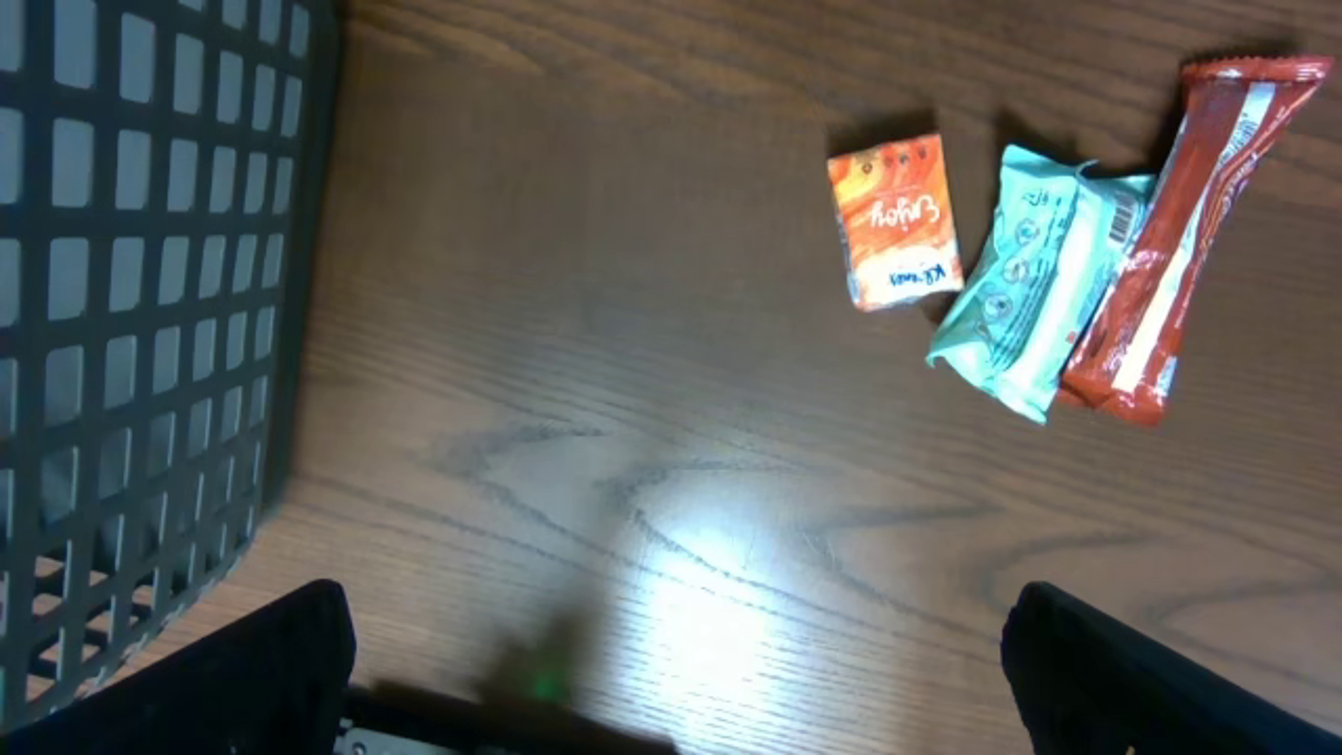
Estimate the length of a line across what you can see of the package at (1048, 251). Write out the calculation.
Physical size ≈ 11.5 cm
Endpoints: (994, 394), (1081, 167)
Size in the image = √((1081 − 994)² + (394 − 167)²) = 243 px
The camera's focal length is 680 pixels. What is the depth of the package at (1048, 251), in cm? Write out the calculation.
Distance from the camera = focal length × physical size / size in the image = 680 × 11.5 / 243 = 32.2 cm
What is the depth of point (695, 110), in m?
0.35
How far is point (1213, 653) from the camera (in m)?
0.38
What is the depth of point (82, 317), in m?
0.22
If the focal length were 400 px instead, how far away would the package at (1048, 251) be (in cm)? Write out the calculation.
Distance from the camera = focal length × physical size / size in the image = 400 × 11.5 / 243 = 18.9 cm
